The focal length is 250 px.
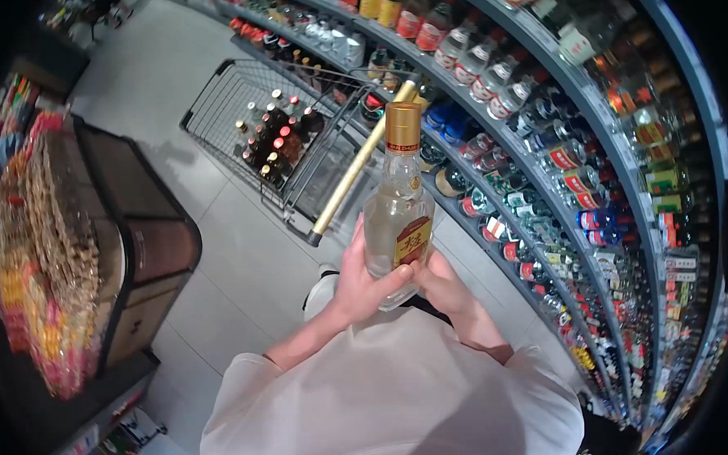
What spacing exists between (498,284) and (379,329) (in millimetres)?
1376

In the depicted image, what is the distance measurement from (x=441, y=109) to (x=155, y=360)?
2561 mm

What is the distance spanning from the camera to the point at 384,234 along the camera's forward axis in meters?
0.262

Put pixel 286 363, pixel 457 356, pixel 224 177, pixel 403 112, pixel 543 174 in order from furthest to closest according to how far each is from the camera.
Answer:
pixel 224 177
pixel 543 174
pixel 286 363
pixel 457 356
pixel 403 112

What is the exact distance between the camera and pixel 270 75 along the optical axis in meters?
0.832

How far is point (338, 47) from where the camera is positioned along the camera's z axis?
0.869 metres

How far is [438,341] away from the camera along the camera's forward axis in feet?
1.017

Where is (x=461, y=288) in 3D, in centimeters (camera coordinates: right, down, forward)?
(13.7, 8.5, 32.7)

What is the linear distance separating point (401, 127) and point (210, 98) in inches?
40.79

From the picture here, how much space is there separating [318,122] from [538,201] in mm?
951

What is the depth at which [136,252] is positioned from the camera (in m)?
0.780

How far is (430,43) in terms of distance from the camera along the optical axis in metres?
0.577

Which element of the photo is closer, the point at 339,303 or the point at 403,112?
the point at 403,112

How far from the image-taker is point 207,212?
1.361 metres

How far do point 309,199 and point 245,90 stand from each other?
702 millimetres

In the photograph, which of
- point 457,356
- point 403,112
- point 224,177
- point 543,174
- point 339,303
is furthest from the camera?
point 224,177

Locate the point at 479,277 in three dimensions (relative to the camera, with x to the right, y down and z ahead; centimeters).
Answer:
(75.0, 31.7, 148.3)

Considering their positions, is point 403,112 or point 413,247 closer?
point 403,112

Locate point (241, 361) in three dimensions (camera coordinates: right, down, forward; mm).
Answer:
(-208, 228, 348)

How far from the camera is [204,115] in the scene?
852 mm

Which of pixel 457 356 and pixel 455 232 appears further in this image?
pixel 455 232

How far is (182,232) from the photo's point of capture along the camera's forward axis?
121.8cm

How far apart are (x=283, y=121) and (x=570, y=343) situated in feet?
7.523
